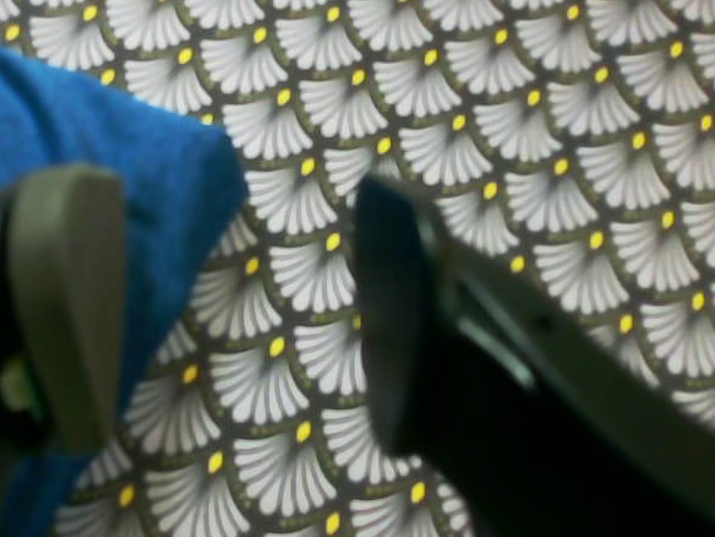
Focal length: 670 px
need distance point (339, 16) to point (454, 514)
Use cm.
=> 16.7 centimeters
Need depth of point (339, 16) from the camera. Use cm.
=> 23.9 centimeters
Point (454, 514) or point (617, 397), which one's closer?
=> point (617, 397)
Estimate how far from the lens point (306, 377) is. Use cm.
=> 20.4 centimeters
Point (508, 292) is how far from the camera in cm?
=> 8.9 centimeters
